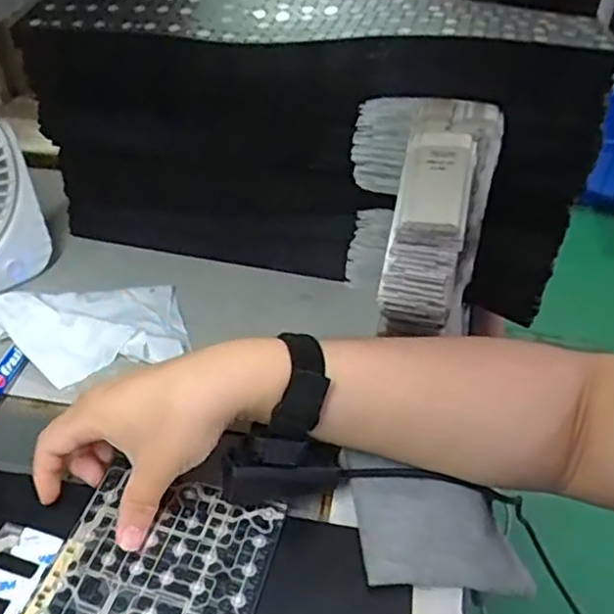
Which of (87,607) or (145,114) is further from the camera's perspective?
(145,114)

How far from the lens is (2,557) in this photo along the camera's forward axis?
14.73 inches

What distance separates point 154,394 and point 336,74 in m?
0.256

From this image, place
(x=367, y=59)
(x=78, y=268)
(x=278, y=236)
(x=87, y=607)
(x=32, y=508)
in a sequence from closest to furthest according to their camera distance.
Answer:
(x=87, y=607) < (x=32, y=508) < (x=367, y=59) < (x=278, y=236) < (x=78, y=268)

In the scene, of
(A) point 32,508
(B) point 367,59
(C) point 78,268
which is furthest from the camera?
(C) point 78,268

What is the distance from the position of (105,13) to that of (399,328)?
1.058 feet

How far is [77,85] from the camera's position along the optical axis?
0.527 metres

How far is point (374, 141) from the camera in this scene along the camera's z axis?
1.572 ft

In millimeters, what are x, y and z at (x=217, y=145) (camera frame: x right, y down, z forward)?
(-74, -133, 534)

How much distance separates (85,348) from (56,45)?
24.0 cm

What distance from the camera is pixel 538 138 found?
468 millimetres

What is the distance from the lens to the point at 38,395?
1.585ft

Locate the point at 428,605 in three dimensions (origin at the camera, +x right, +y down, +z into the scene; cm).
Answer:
(6.7, 16.7, 36.9)

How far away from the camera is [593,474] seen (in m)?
0.412

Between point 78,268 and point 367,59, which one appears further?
point 78,268

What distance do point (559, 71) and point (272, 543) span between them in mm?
350

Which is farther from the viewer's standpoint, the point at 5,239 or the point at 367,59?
the point at 5,239

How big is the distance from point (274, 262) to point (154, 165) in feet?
0.460

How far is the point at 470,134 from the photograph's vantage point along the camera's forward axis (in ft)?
1.447

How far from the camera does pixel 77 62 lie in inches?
20.04

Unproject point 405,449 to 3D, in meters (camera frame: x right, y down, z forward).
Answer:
(0.061, 0.089, 0.409)

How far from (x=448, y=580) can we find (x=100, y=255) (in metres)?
0.446

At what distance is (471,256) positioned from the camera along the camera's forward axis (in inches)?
20.52
